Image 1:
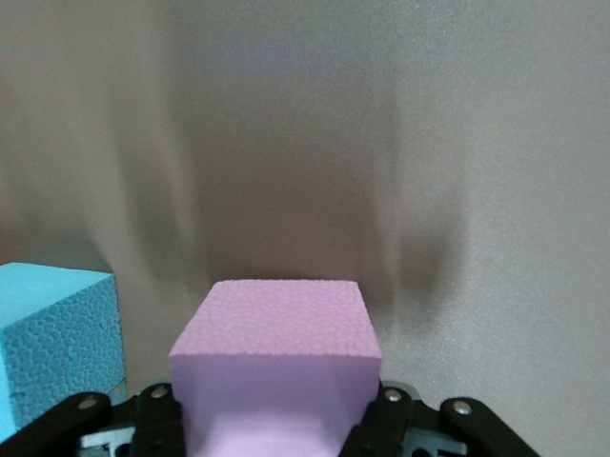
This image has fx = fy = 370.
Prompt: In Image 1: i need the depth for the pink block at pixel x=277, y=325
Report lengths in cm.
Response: It's 11.7 cm away.

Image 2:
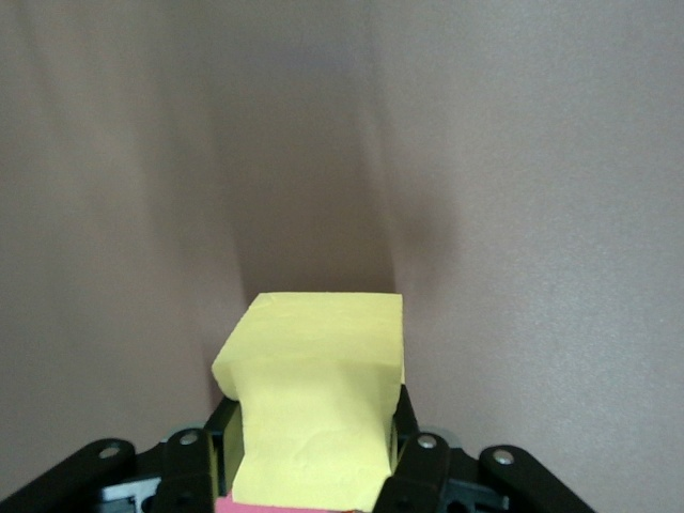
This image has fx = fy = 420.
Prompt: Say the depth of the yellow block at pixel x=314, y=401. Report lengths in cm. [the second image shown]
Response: Roughly 13.3 cm from the viewpoint.

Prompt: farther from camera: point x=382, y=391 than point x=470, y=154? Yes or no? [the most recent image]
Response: No.

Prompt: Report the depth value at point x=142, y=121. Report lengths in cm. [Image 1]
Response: About 15.7 cm from the camera.

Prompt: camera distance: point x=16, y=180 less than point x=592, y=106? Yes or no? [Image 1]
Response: No.

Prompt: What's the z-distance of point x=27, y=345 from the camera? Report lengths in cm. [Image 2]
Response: Approximately 25.8 cm.

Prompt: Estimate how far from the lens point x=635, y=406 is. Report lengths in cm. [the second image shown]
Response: It's roughly 17.7 cm from the lens.

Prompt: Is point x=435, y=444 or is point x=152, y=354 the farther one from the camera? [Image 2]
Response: Point x=152, y=354 is farther.

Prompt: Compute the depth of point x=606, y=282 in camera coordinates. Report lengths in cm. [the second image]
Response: Roughly 16.8 cm.

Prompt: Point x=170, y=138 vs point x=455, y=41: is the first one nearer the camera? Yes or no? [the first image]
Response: No.

